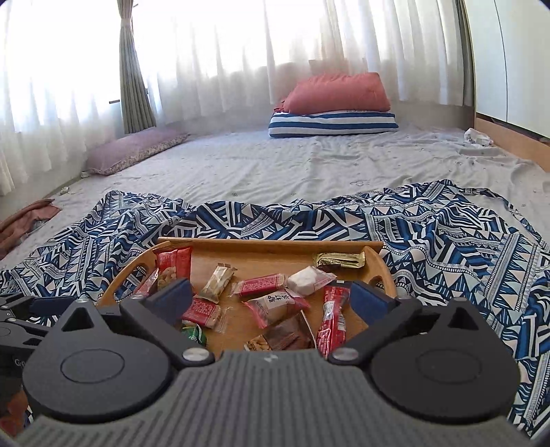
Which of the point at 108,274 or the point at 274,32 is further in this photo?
the point at 274,32

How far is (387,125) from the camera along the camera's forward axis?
1085 millimetres

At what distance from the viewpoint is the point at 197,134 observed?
1668 mm

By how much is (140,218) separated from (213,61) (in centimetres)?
133.7

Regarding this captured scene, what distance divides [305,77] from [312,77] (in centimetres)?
14.0

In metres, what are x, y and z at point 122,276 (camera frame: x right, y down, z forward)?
(-0.215, 0.082, 0.315)

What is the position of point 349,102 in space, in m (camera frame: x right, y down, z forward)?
(0.372, -0.563, 1.110)

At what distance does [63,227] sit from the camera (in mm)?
605

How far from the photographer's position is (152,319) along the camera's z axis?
0.230ft

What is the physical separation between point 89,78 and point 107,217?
1.283m

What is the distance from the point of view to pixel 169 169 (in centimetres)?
96.4

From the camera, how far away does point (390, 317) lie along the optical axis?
0.239 feet

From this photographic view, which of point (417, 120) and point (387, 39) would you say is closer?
point (387, 39)

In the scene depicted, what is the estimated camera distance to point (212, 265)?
37.3 centimetres

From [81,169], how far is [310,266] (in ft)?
5.167

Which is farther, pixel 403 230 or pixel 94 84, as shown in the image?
pixel 94 84

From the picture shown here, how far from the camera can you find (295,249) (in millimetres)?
376

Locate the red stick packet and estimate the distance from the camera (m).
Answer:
[331,319], 0.241 m
